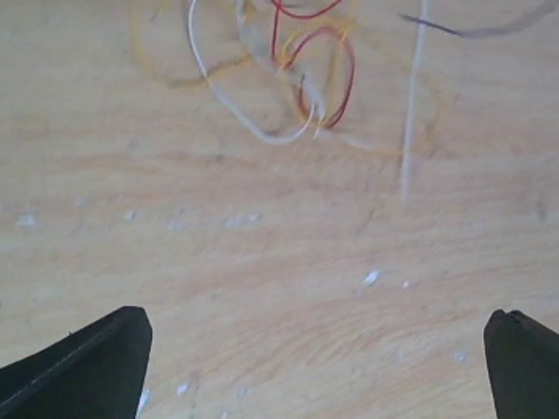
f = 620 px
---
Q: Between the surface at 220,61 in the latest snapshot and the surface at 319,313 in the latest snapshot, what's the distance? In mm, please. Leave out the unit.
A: 172
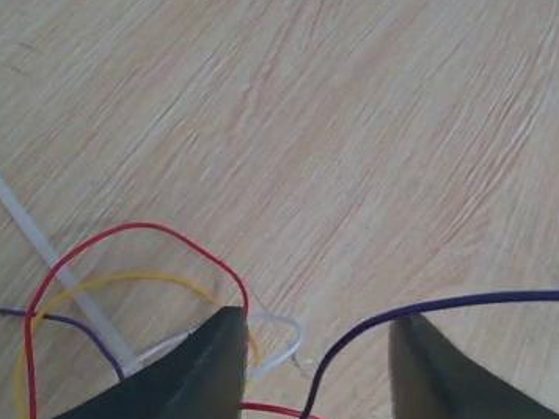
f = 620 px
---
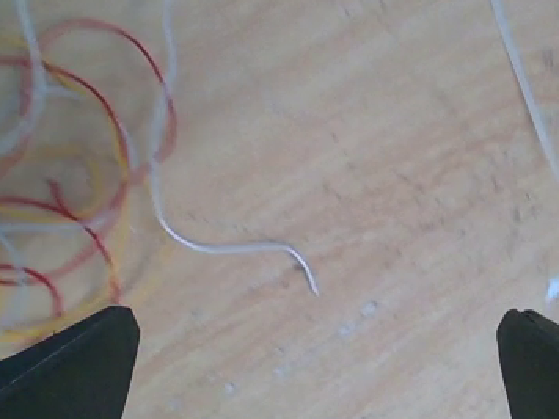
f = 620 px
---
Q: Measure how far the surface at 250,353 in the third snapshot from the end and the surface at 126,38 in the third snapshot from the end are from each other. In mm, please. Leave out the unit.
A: 195
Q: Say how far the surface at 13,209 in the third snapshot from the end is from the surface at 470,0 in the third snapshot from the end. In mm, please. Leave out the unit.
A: 401
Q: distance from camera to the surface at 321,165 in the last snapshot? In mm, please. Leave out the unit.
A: 316
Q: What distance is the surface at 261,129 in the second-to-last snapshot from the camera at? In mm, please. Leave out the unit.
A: 284
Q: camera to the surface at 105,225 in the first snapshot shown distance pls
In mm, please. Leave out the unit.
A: 332
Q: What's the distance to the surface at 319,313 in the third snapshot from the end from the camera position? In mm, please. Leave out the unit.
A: 408
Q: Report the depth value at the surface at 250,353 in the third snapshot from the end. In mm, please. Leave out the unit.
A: 376
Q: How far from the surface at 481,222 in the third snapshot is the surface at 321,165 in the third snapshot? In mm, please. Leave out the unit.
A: 92
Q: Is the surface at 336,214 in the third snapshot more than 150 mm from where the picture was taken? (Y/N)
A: Y
